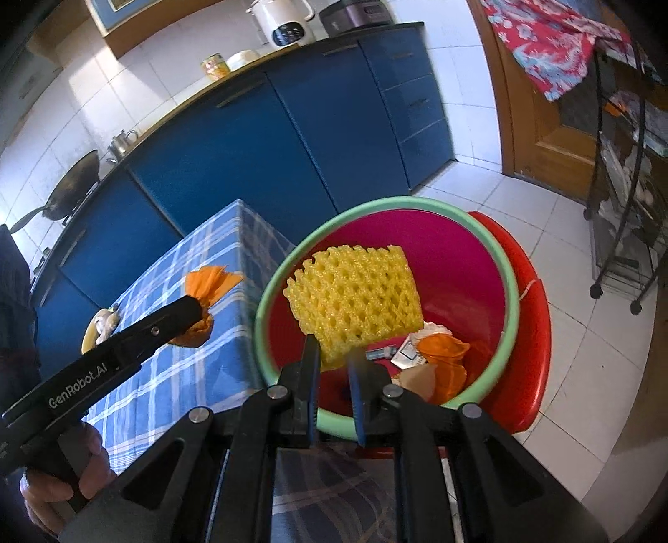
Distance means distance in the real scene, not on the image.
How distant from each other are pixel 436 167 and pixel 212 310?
122.6cm

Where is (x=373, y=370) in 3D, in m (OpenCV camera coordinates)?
(0.015, 0.035, 0.090)

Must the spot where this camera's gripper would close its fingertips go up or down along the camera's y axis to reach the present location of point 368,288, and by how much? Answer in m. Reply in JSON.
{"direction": "up", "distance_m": 0.031}

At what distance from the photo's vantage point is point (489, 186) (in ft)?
3.177

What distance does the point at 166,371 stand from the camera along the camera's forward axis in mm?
228

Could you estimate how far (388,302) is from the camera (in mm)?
118

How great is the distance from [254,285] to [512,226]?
0.950m

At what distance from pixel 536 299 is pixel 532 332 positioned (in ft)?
0.102

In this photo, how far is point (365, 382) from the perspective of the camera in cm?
8.3

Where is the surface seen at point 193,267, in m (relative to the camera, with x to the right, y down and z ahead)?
(-0.210, -0.014, 0.347)

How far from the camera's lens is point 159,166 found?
523 mm

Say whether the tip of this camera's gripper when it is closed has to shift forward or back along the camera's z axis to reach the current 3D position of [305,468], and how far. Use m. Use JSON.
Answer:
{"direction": "forward", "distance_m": 0.041}

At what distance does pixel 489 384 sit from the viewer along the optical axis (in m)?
0.139

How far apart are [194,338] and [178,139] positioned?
2.096 feet

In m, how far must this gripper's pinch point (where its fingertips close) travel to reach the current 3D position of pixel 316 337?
0.017

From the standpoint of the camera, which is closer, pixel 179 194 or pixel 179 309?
pixel 179 309

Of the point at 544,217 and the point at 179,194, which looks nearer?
the point at 179,194

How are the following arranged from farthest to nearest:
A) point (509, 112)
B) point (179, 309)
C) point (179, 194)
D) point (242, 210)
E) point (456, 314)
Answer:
point (509, 112), point (179, 194), point (242, 210), point (456, 314), point (179, 309)

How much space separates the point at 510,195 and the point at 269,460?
48.22 inches

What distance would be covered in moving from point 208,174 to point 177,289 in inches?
17.16

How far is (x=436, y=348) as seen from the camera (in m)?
0.321

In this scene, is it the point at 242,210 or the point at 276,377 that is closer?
the point at 276,377

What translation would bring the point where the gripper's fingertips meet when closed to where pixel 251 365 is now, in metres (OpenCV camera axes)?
(-0.068, 0.037, 0.066)

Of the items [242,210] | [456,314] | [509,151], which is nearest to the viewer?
[456,314]

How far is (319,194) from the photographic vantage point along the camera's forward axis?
85.3 centimetres

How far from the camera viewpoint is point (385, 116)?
0.835 meters

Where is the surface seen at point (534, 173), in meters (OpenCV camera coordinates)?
(0.916, -0.465, 0.824)
